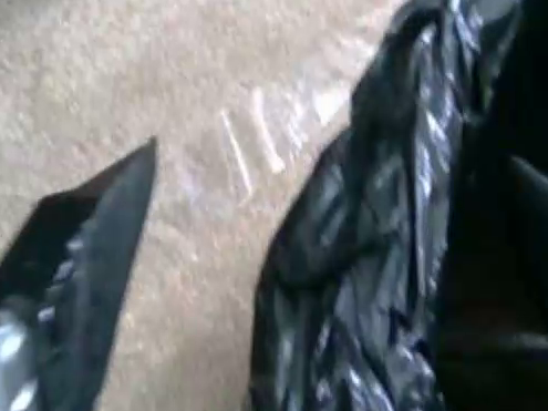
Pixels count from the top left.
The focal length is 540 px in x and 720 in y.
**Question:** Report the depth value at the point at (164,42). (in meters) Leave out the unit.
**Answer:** 0.421

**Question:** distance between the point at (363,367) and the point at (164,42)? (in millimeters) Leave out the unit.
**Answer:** 359

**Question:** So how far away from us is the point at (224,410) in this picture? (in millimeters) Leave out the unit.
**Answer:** 349

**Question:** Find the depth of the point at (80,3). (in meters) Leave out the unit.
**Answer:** 0.413

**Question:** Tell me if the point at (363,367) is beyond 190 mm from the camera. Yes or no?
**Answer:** no

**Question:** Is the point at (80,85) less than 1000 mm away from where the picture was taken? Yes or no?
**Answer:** yes

